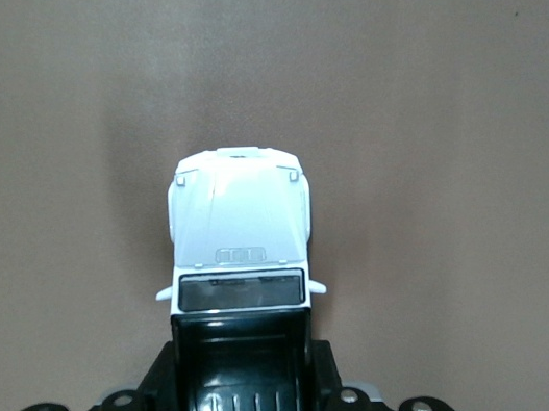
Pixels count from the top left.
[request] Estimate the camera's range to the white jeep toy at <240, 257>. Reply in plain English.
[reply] It's about 0.136 m away.
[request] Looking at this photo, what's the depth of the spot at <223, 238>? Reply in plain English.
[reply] It's roughly 0.137 m from the lens.
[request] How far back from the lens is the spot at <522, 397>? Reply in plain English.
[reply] The spot at <522, 397> sits about 0.183 m away.
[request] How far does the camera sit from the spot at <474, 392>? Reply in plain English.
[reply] About 0.182 m.
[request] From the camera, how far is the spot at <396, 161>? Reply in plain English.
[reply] Around 0.170 m.
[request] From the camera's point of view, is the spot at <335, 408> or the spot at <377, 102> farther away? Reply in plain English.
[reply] Probably the spot at <377, 102>.
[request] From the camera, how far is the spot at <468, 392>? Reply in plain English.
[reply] The camera is 0.181 m from the spot at <468, 392>.
